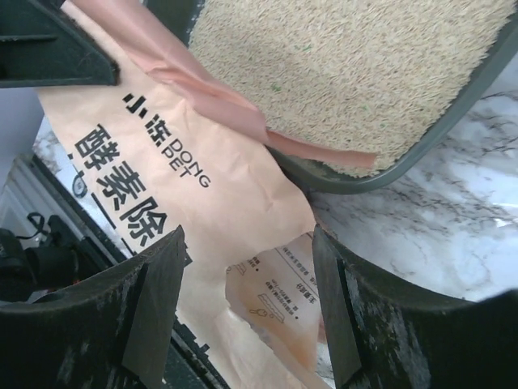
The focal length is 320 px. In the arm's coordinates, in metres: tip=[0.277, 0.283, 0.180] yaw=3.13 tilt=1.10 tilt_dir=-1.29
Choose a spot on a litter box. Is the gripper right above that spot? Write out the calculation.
Litter box: pixel (179, 15)
Where the gripper would land: (279, 238)
Offset right in the picture ≈ -0.179 m
Offset up in the picture ≈ 0.277 m
Picture right, in the arm's axes = (cos(yaw), sin(yaw)) = (cos(3.13), sin(3.13)) = (-1.000, 0.012)
Picture up, in the arm's axes = (-sin(yaw), cos(yaw)) = (-0.012, -1.000)
Move = offset right × picture right + offset up × picture up = -0.179 × (-1.000, 0.012) + 0.277 × (-0.012, -1.000) = (0.176, -0.279) m
New position = tip + move = (0.277, 0.283) + (0.176, -0.279) = (0.453, 0.004) m
Distance to move = √(0.176² + (-0.279)²) = 0.330 m
Lined up (within 0.02 m)? 0.330 ≥ 0.02, so no
